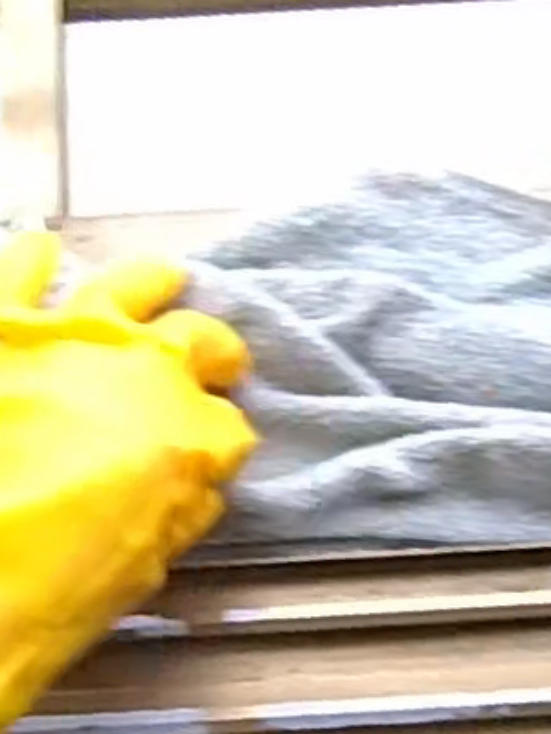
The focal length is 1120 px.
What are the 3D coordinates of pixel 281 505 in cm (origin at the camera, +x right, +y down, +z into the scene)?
(0.2, 4.7, 37.9)

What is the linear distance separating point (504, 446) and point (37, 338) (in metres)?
0.162

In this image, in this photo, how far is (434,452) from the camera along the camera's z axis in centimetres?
38.7

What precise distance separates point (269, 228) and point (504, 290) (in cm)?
9.4

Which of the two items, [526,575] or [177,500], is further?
[526,575]

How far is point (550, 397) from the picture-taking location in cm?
39.6

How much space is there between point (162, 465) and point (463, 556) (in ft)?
0.418

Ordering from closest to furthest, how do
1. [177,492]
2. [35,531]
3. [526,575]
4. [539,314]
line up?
[35,531]
[177,492]
[526,575]
[539,314]

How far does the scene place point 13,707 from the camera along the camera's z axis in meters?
0.283

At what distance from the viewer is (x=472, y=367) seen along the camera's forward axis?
40.4 cm

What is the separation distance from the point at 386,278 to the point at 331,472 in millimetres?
95

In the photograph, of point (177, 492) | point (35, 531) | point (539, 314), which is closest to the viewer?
point (35, 531)

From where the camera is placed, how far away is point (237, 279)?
0.409 m

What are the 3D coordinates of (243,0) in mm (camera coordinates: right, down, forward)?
(-15, -173, 569)

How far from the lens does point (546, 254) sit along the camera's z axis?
442 millimetres

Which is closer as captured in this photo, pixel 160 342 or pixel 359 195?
pixel 160 342

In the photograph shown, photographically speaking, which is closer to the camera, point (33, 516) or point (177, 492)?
point (33, 516)

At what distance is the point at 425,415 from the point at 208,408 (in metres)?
0.095

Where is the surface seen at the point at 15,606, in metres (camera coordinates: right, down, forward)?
(-0.066, 0.060, 0.277)

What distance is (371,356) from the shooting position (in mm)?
414

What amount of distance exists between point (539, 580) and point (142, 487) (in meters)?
0.157

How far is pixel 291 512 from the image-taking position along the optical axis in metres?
0.380

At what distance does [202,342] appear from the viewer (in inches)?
13.57
